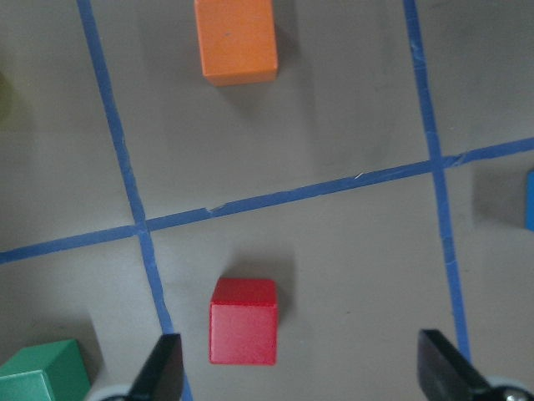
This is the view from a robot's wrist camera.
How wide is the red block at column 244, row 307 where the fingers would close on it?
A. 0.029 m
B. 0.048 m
B
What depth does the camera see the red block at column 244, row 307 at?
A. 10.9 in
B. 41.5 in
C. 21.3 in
A
